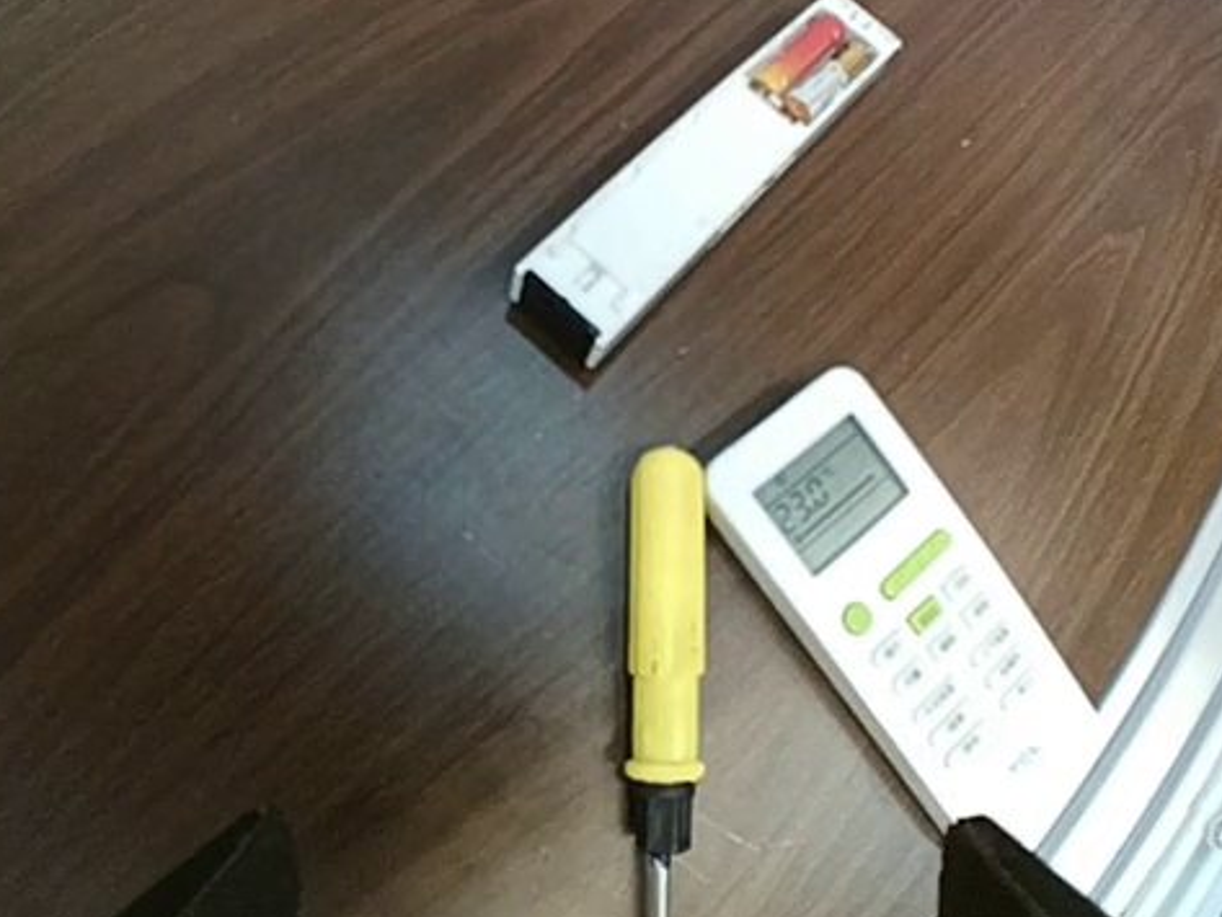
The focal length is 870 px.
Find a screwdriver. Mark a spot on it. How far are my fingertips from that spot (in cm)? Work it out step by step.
Where the fingertips would meet: at (619, 870), depth ≈ 9.3 cm
Screwdriver: at (670, 497), depth ≈ 21.0 cm
Ahead = object depth − fingertip depth = 21.0 − 9.3 = 11.7 cm
Right of the fingertips ≈ 1.3 cm
Down from the fingertips ≈ -3.4 cm
Distance = √(ahead² + right² + down²) = √(11.7² + 1.3² + (-3.4)²) = 12.3 cm
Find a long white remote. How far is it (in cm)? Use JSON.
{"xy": [830, 504], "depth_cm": 21.6}
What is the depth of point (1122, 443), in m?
0.256
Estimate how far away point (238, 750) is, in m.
0.191
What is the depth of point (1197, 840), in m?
0.223
